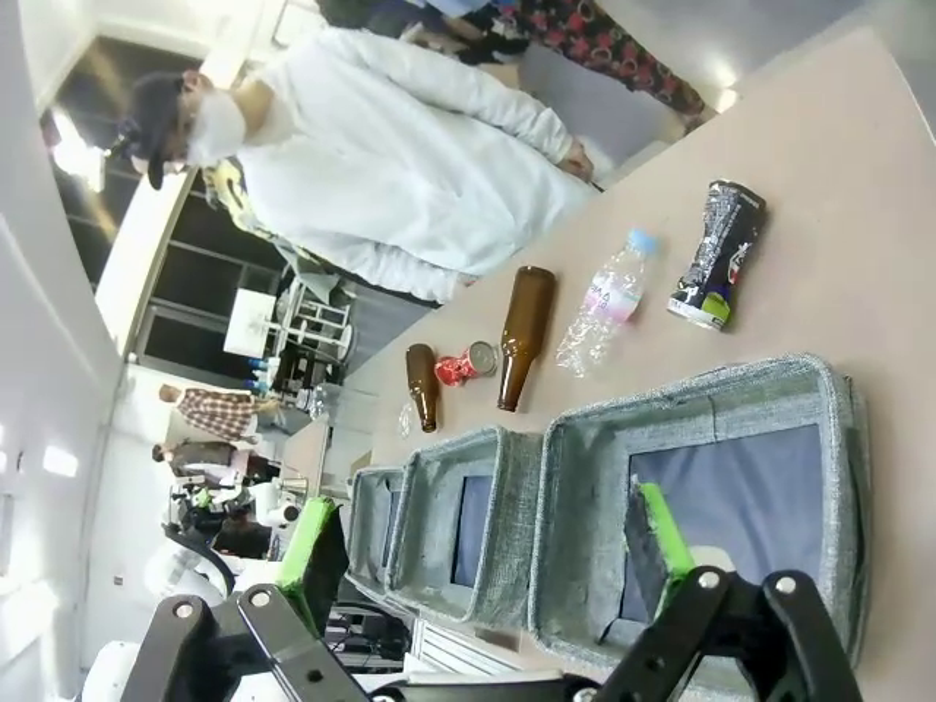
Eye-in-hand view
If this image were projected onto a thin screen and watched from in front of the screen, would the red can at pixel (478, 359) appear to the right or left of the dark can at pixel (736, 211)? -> left
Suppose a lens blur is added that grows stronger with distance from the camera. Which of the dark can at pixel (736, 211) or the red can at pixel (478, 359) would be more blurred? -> the red can
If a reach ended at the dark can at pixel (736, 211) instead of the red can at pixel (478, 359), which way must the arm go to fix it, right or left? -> left
